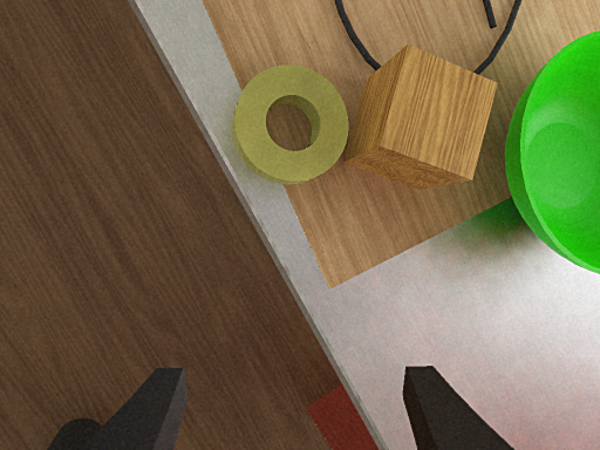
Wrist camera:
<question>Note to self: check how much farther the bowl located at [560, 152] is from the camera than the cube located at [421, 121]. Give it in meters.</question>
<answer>Just about 0.083 m.</answer>
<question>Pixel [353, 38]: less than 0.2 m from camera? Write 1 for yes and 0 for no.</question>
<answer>0</answer>
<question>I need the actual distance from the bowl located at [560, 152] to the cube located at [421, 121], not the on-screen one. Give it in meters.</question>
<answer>I get 0.146 m.</answer>
